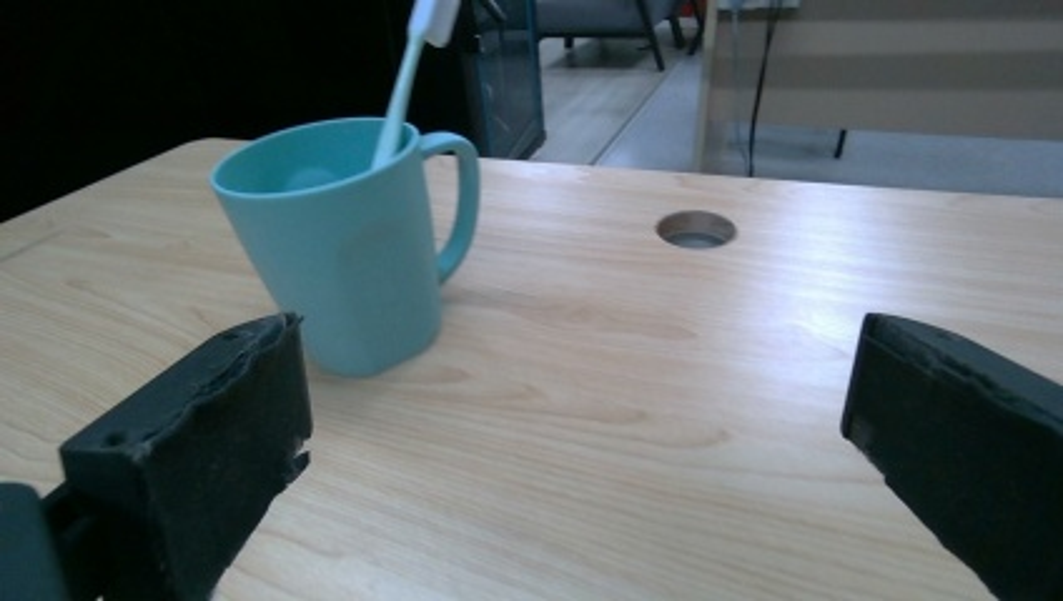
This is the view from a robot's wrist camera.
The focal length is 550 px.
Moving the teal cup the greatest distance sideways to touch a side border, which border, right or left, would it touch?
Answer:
right
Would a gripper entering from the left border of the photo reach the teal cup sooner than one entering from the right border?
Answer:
yes
